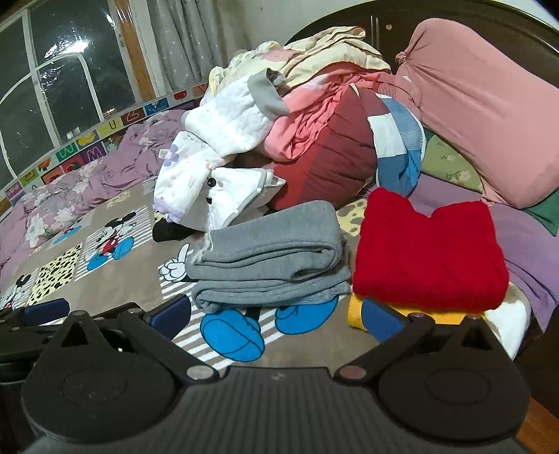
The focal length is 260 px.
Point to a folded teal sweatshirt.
I can't spot any folded teal sweatshirt.
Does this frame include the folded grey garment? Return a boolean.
true
